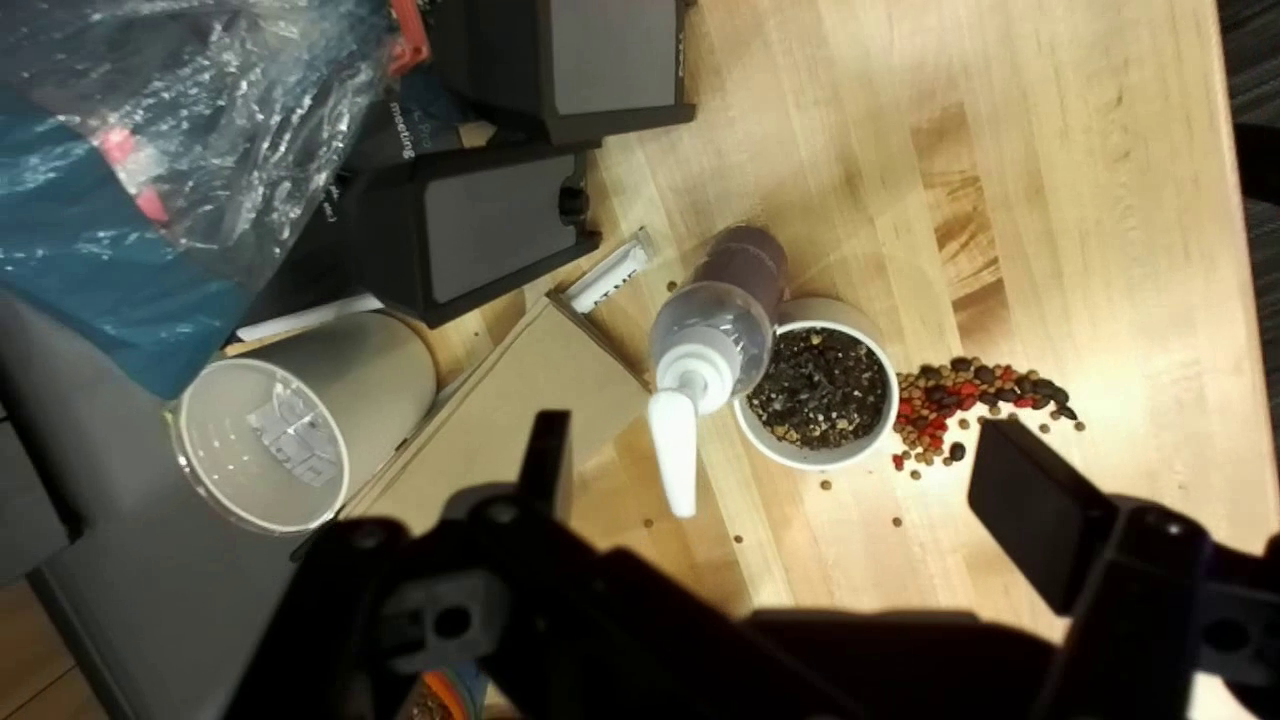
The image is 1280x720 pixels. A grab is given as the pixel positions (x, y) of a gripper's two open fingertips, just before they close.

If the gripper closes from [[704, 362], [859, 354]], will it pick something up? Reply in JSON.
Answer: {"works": false, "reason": "finger_hits_object"}

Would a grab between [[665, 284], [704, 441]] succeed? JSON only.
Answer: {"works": false, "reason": "finger_hits_object"}

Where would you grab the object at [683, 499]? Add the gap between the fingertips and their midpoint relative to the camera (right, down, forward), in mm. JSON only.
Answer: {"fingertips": [[640, 417], [744, 416]], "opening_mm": 35, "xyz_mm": [17, 19, 243]}

